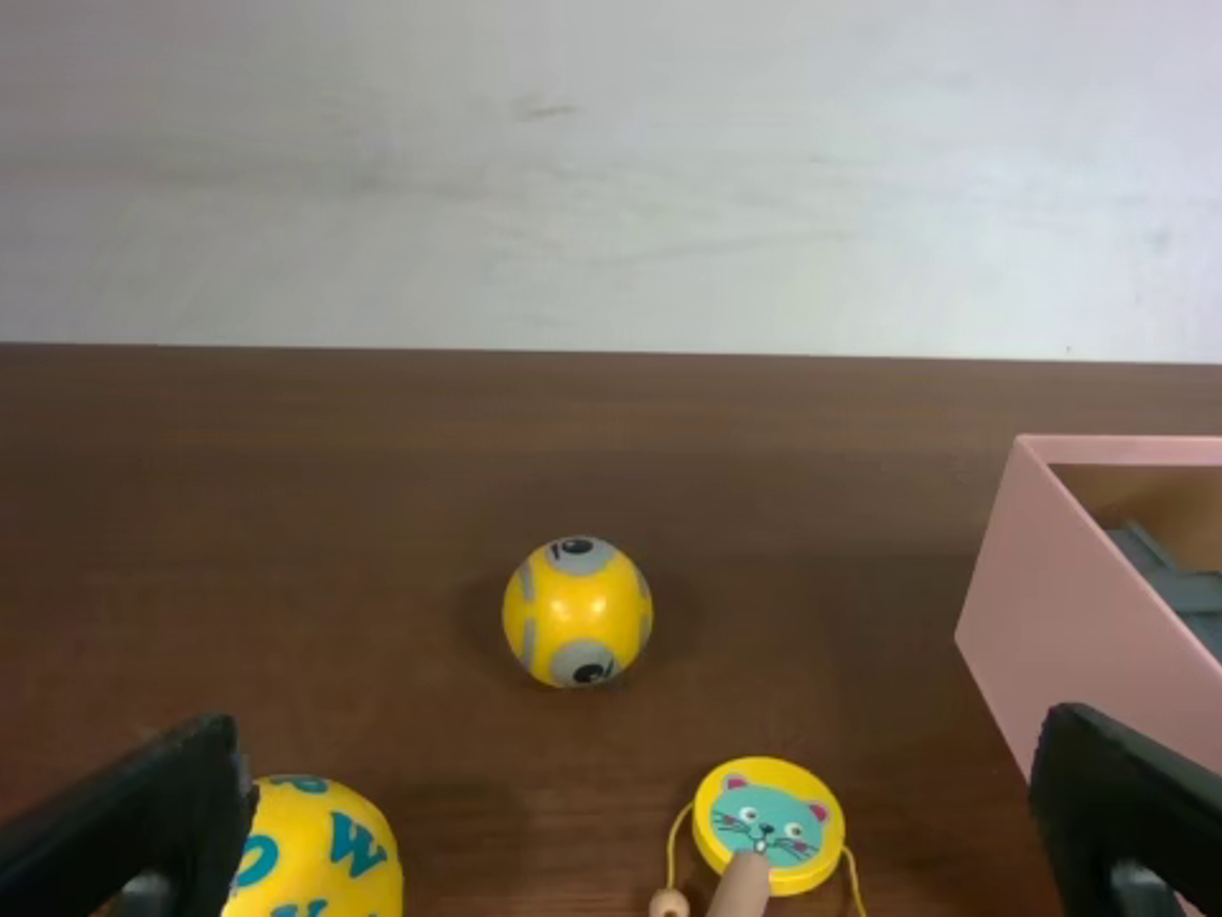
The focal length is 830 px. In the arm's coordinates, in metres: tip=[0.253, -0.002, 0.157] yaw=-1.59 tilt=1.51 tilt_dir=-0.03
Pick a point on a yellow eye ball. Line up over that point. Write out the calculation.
Yellow eye ball: pixel (576, 612)
Where the gripper would land: below the picture
Error right in the picture ≈ -0.020 m
Error up in the picture ≈ 0.171 m
Picture right, in the arm's axes = (cos(yaw), sin(yaw)) = (cos(-1.59), sin(-1.59)) = (-0.019, -1.000)
Picture up, in the arm's axes = (-sin(yaw), cos(yaw)) = (1.000, -0.019)
Move = error right × picture right + error up × picture up = -0.020 × (-0.019, -1.000) + 0.171 × (1.000, -0.019) = (0.171, 0.017) m
Target = tip + move = (0.253, -0.002) + (0.171, 0.017) = (0.424, 0.015) m
Length of the move = √(0.171² + 0.017²) = 0.172 m
Already lined up (within 0.02 m)? 0.172 ≥ 0.02, so no
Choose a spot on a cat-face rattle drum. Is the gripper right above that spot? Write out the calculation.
Cat-face rattle drum: pixel (767, 821)
Where the gripper would land: below the picture
Error right in the picture ≈ 0.047 m
Error up in the picture ≈ 0.111 m
Picture right, in the arm's axes = (cos(yaw), sin(yaw)) = (cos(-1.59), sin(-1.59)) = (-0.019, -1.000)
Picture up, in the arm's axes = (-sin(yaw), cos(yaw)) = (1.000, -0.019)
Move = error right × picture right + error up × picture up = 0.047 × (-0.019, -1.000) + 0.111 × (1.000, -0.019) = (0.110, -0.049) m
Target = tip + move = (0.253, -0.002) + (0.110, -0.049) = (0.363, -0.051) m
Length of the move = √(0.110² + (-0.049)²) = 0.120 m
Lined up (within 0.02 m)? 0.120 ≥ 0.02, so no
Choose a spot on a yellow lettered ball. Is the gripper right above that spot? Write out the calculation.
Yellow lettered ball: pixel (322, 854)
Where the gripper would land: below the picture
Error right in the picture ≈ -0.077 m
Error up in the picture ≈ 0.066 m
Picture right, in the arm's axes = (cos(yaw), sin(yaw)) = (cos(-1.59), sin(-1.59)) = (-0.019, -1.000)
Picture up, in the arm's axes = (-sin(yaw), cos(yaw)) = (1.000, -0.019)
Move = error right × picture right + error up × picture up = -0.077 × (-0.019, -1.000) + 0.066 × (1.000, -0.019) = (0.067, 0.076) m
Target = tip + move = (0.253, -0.002) + (0.067, 0.076) = (0.320, 0.074) m
Length of the move = √(0.067² + 0.076²) = 0.101 m
Lined up (within 0.02 m)? 0.101 ≥ 0.02, so no
